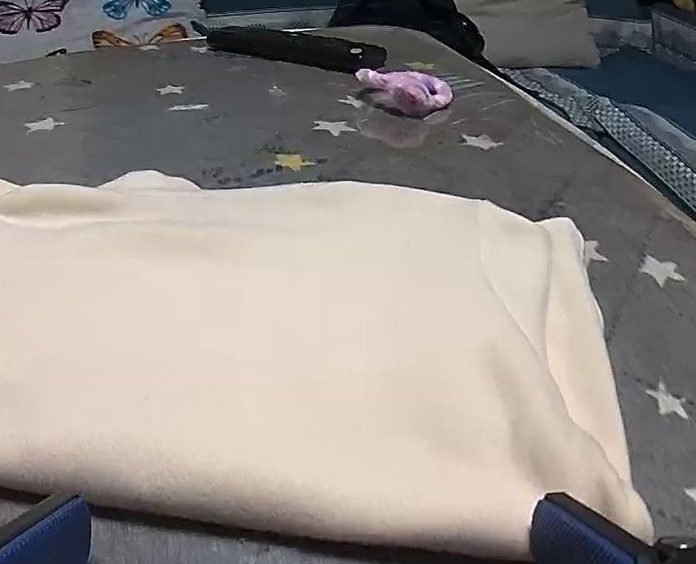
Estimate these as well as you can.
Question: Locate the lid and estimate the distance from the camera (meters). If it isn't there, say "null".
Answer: null

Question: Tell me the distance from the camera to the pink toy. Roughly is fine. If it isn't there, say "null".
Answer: 0.43 m

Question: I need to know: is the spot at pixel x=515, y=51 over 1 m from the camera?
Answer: yes

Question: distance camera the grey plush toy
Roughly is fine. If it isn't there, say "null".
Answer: null

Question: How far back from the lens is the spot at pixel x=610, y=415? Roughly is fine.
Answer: 0.18 m

